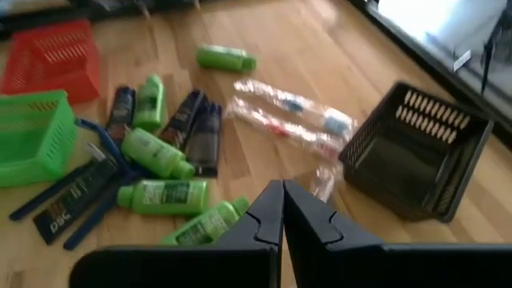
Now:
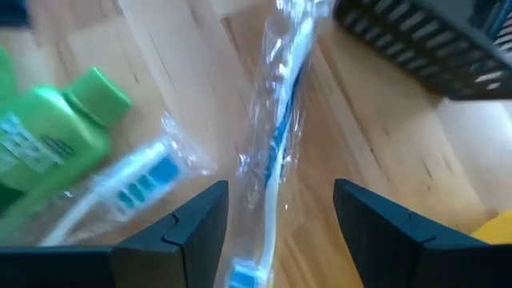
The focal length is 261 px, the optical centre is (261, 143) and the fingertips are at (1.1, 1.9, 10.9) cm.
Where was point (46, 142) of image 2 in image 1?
[224, 220]
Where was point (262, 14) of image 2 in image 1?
[310, 177]
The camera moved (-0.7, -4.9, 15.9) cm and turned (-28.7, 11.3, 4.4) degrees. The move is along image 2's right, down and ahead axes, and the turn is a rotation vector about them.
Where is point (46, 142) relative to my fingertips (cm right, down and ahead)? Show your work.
Same point in image 1: (224, 220)
Lens distortion: small
Corrected for the turn = (224, 220) rotated by (28.7, -11.3, -4.4) degrees = (171, 91)
Shift in x = 171 - 46 = 125 px
Pixels from centre = 171 - 261 = -90 px
Depth = (focal length × move right - pixels from centre × move ahead) / shift = (261 × (-0.7) - (-90) × 15.9) / 125 = (-182.7 - (-1431)) / 125 = 1248.3 / 125 = 10.0 cm
Right of the camera ≈ -8.4 cm
Down from the camera ≈ -0.1 cm
From the fingertips = (right, down, depth) - fingertips = (-8.4, -0.1, 10.0) - (1.1, 1.9, 10.9) = (-9.5, -2.0, -0.9) cm
Would closing now pinch that exact spot? no
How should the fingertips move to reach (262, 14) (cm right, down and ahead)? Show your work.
Same point in image 1: (310, 177)
Lens distortion: small, but the point shifts too little to triangulate reliably
Depth by eye ≈ 14.2 cm
Right of the camera = (x - centre x) × depth / focal length = (262 - 261) × 14.2 / 261 = 0.1 cm
Down from the camera = (y - centre y) × depth / focal length = (14 - 143) × 14.2 / 261 = -7.0 cm
From the fingertips = (right, down, depth) - fingertips = (0.1, -7.0, 14.2) - (1.1, 1.9, 10.9) = (-1.0, -8.9, 3.3) cm
Would closing now pinch that exact spot? no
